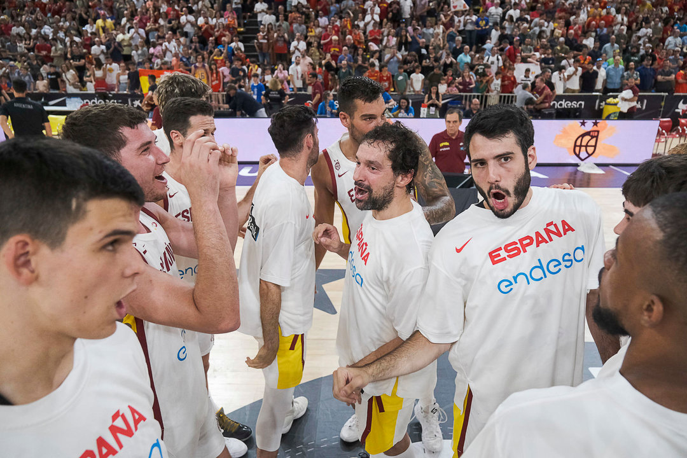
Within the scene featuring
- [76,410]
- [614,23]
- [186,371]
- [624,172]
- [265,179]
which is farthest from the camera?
[614,23]

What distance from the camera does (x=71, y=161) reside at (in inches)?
43.3

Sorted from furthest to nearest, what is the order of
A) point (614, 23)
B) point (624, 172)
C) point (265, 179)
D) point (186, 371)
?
1. point (614, 23)
2. point (624, 172)
3. point (265, 179)
4. point (186, 371)

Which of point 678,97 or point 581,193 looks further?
point 678,97

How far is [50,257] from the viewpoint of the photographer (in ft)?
3.51

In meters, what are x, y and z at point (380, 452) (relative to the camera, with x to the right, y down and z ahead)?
(0.21, 1.26, 2.64)

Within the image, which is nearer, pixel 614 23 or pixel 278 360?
pixel 278 360

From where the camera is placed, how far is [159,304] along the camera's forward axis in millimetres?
1765

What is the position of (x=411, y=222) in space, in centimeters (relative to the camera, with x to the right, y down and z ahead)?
(37, -4, 255)

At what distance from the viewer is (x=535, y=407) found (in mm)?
1154

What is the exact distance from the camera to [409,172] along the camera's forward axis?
2.64 meters

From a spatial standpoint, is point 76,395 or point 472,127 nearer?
point 76,395

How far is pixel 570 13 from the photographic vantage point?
62.2 feet

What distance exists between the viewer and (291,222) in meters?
2.87

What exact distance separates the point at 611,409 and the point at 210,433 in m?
2.02

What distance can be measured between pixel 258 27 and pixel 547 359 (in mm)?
20778

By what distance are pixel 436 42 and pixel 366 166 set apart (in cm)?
1623

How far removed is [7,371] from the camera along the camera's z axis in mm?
1126

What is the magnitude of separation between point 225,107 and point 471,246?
11992mm

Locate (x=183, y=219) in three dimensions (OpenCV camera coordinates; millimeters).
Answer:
(-1103, -64, 3230)

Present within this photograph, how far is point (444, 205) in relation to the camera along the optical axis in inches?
128

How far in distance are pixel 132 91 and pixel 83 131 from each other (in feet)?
45.8

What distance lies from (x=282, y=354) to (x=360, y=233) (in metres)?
0.98
